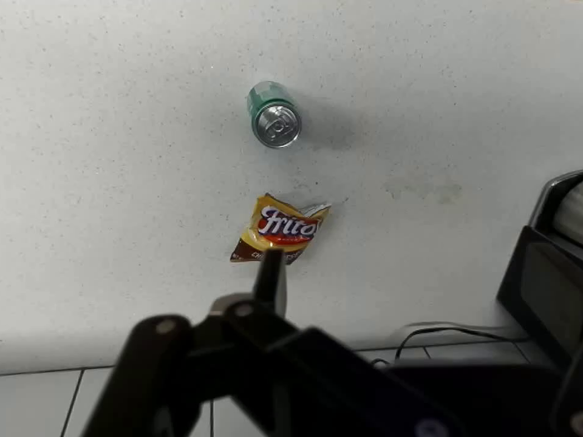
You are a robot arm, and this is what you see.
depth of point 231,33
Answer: about 20.8 in
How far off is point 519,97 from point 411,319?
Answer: about 16.4 in
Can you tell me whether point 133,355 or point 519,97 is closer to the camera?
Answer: point 133,355
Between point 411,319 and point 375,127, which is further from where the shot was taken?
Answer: point 411,319
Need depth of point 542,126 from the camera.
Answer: about 25.4 in
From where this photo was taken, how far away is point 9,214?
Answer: about 23.8 in
